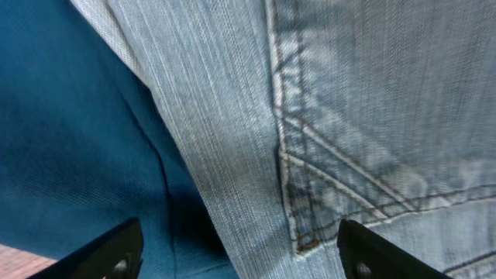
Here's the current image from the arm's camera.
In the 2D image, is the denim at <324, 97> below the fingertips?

No.

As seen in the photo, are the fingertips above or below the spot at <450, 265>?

In the photo, the fingertips are above the spot at <450, 265>.

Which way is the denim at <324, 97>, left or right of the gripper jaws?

Going by the photo, right.

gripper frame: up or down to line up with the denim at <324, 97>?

You'd move up.

